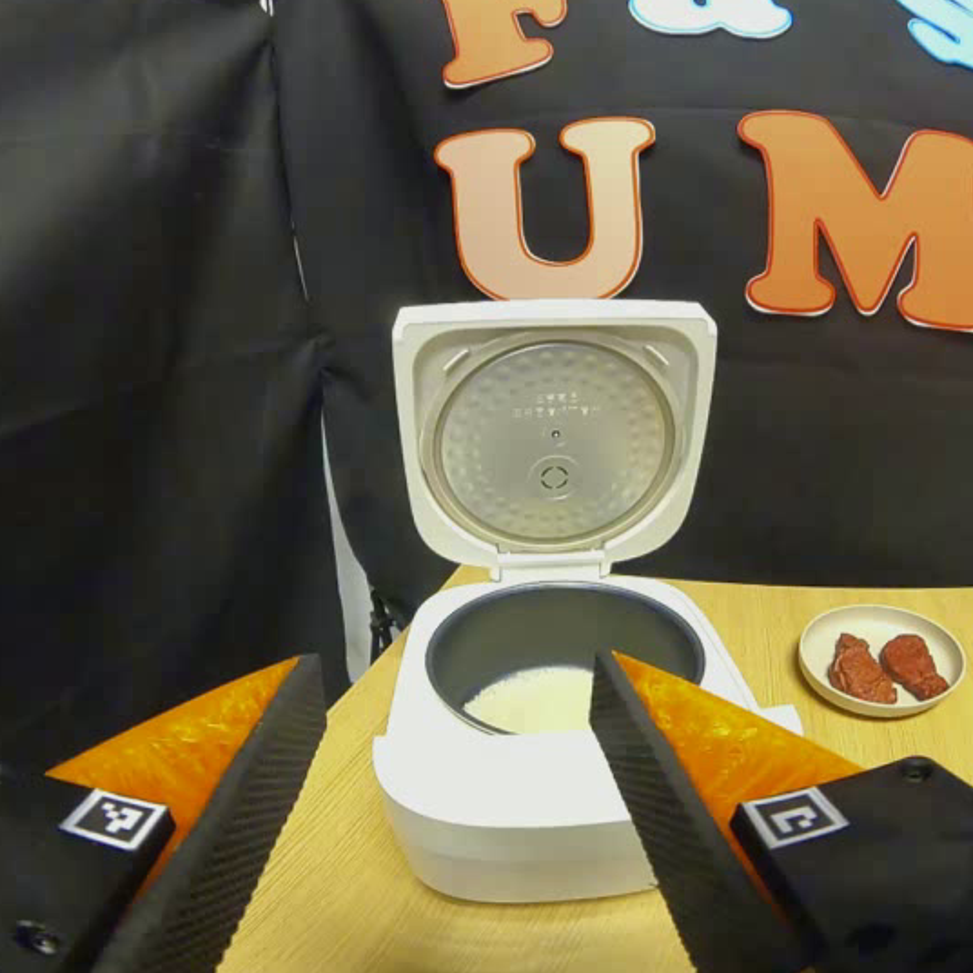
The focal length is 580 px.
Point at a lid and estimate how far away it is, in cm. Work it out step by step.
Position in the image: (552, 391)
Opposite edges: (401, 434), (702, 429)
Span in pixels = √((702 - 401)² + (434 - 429)²) = 301 px
Real span ≈ 23.1 cm
Depth = focal length · real span / span in pixels = 580 · 23.1 / 301 = 44.5 cm
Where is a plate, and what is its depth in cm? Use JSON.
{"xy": [875, 621], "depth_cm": 50.6}
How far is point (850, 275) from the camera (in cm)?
56.4
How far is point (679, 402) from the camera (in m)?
0.406
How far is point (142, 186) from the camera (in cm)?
66.2
